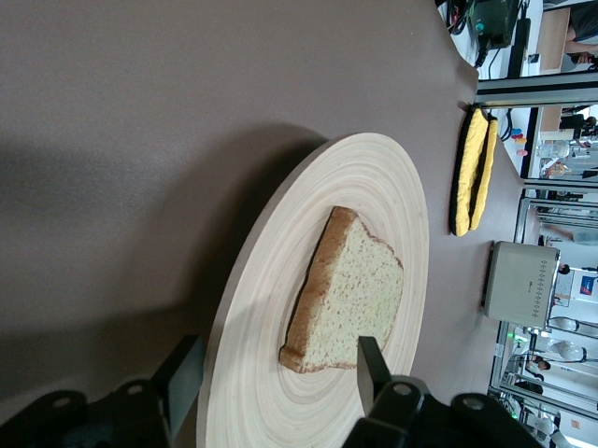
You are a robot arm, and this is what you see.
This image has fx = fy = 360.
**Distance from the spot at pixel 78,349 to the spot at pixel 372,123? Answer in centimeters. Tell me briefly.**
I'd say 29.9 centimetres.

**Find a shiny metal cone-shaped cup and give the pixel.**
I can't find the shiny metal cone-shaped cup in this picture.

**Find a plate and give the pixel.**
374,187

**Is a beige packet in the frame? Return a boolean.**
False

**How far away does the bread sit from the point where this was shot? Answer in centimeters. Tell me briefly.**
About 27.6 centimetres from the camera.

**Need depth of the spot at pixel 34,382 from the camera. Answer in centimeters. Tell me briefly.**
Roughly 14.2 centimetres.

